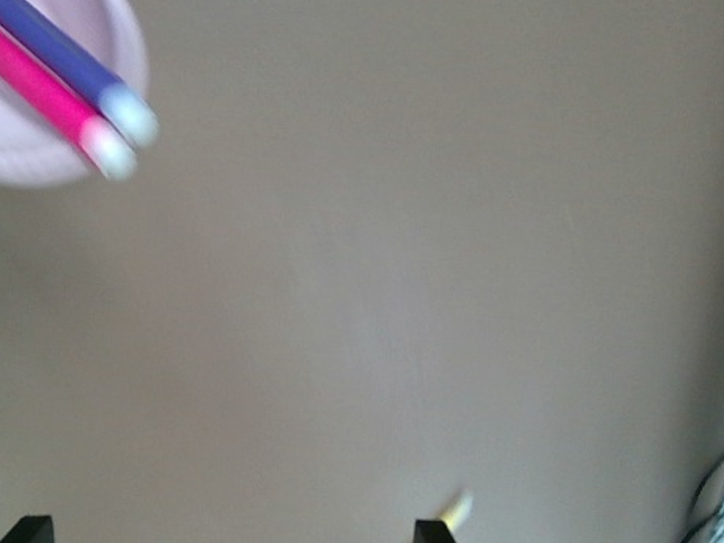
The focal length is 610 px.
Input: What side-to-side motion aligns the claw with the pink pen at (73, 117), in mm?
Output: left: 62
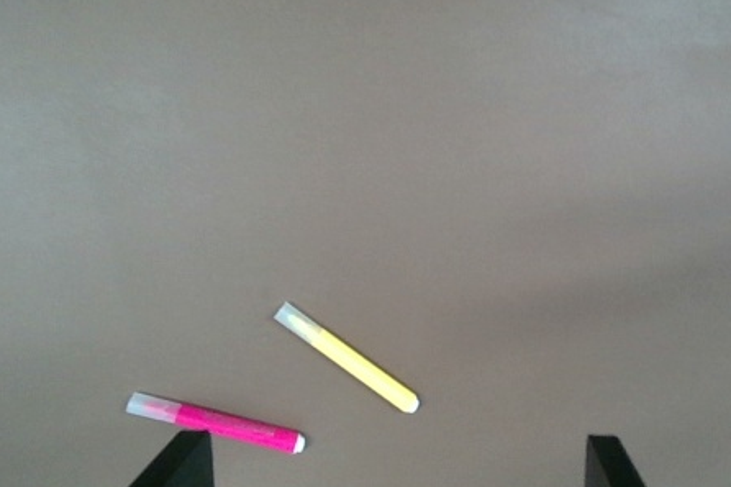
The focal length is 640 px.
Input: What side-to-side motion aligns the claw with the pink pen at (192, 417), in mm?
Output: left: 177
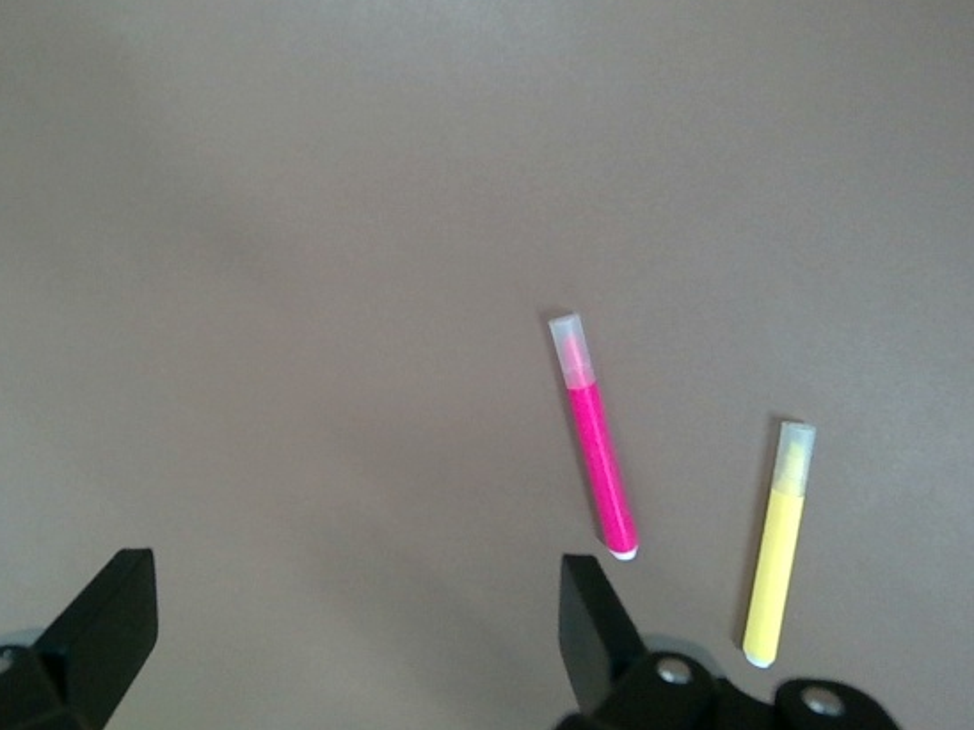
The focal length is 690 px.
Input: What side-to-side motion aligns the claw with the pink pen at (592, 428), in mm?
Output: right: 106
